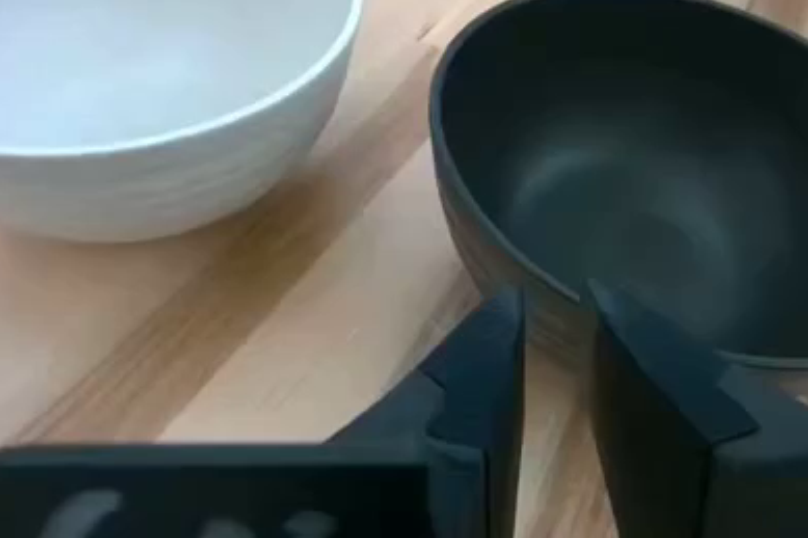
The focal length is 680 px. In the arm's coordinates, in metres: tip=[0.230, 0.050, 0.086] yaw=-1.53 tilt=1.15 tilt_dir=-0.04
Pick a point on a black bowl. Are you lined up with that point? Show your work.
Black bowl: at (676, 158)
Going straight down, the gripper lands at: (459, 528)
Gap right in the image ~ 0.073 m
Gap up in the image ~ 0.125 m
Image right, in the arm's axes = (cos(yaw), sin(yaw)) = (cos(-1.53), sin(-1.53)) = (0.041, -0.999)
Image up, in the arm's axes = (-sin(yaw), cos(yaw)) = (0.999, 0.041)
Move = gap right * image right + gap up * image up = 0.073 * (0.041, -0.999) + 0.125 * (0.999, 0.041) = (0.128, -0.068) m
New position = tip + move = (0.230, 0.050) + (0.128, -0.068) = (0.358, -0.018) m
Distance to move = sqrt(0.128**2 + (-0.068)**2) = 0.145 m
Lined up (within 0.02 m)? 0.145 >= 0.02, so no
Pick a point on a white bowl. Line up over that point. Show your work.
White bowl: at (86, 23)
Going straight down, the gripper lands at: (459, 528)
Gap right in the image ~ -0.153 m
Gap up in the image ~ 0.160 m
Image right, in the arm's axes = (cos(yaw), sin(yaw)) = (cos(-1.53), sin(-1.53)) = (0.041, -0.999)
Image up, in the arm's axes = (-sin(yaw), cos(yaw)) = (0.999, 0.041)
Move = gap right * image right + gap up * image up = -0.153 * (0.041, -0.999) + 0.160 * (0.999, 0.041) = (0.154, 0.159) m
New position = tip + move = (0.230, 0.050) + (0.154, 0.159) = (0.384, 0.209) m
Distance to move = sqrt(0.154**2 + 0.159**2) = 0.221 m
Already lined up (within 0.02 m)? 0.221 >= 0.02, so no
